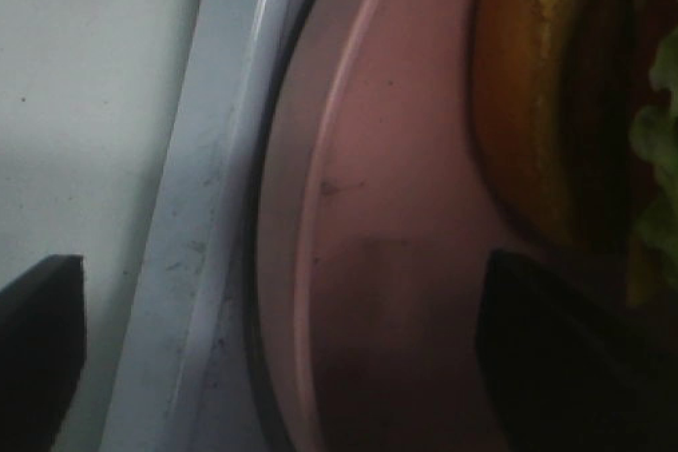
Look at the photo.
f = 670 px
Distance between end-effector fingertips and the burger at 565,74?
Answer:
About 100 mm.
how far in front of the tool tip is the pink plate at 392,236, along the approach
Answer:
About 59 mm.
Must the end effector translate rightward to align with the pink plate at 392,236? Write 1 for yes and 0 for no.
Answer:
1
